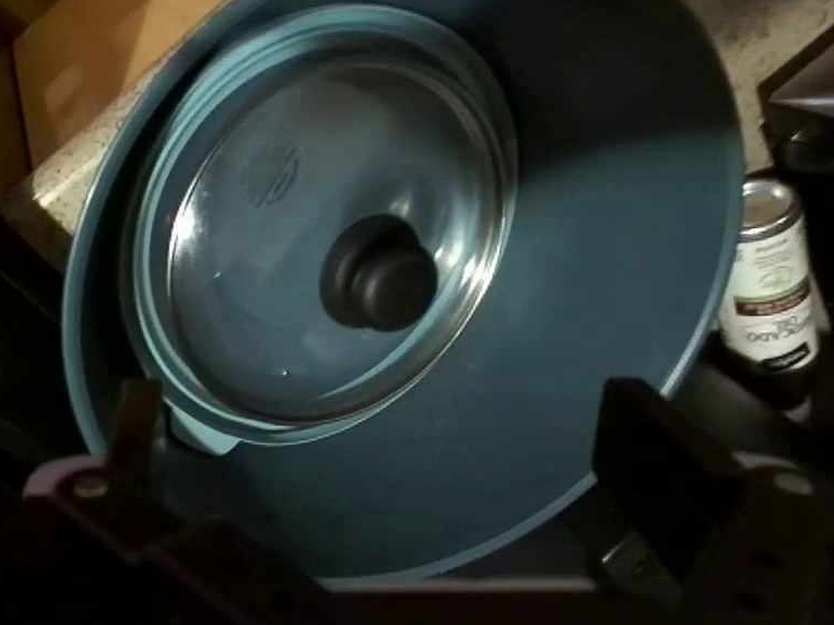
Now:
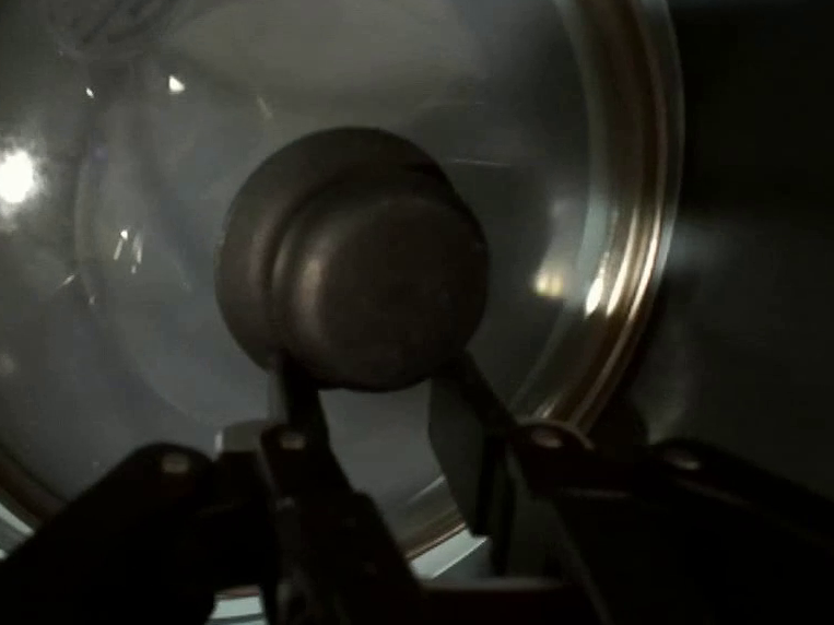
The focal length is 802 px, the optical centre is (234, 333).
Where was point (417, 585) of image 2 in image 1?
on the gripper
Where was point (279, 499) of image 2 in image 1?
on the gripper
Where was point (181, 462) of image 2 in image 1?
on the gripper
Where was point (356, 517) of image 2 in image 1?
on the gripper
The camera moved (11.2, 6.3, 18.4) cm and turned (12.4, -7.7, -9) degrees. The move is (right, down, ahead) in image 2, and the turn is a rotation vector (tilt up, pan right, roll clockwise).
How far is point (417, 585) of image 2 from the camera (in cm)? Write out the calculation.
Match in image 1: it moves with the camera, so can't triangulate
Estimated depth: about 8.8 cm
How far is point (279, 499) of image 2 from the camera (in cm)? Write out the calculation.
Match in image 1: it moves with the camera, so can't triangulate
Estimated depth: about 10.8 cm
